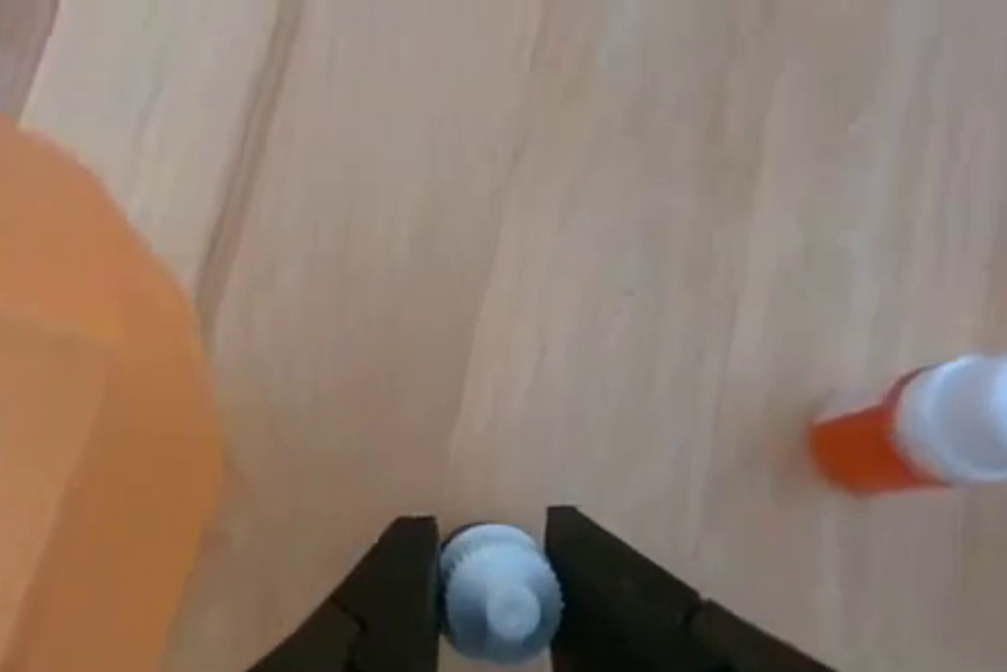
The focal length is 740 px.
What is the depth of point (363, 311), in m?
0.130
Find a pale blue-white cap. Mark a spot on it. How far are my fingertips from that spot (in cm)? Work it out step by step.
Where the fingertips would meet: at (490, 536), depth ≈ 10.9 cm
Pale blue-white cap: at (494, 593), depth ≈ 8.6 cm
Ahead = object depth - fingertip depth = 8.6 - 10.9 = -2.3 cm
Right of the fingertips ≈ -0.2 cm
Down from the fingertips ≈ 0.3 cm
Straight-line distance = √(ahead² + right² + down²) = √((-2.3)² + (-0.2)² + 0.3²) = 2.3 cm
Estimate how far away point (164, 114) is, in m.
0.135
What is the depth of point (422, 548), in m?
0.089
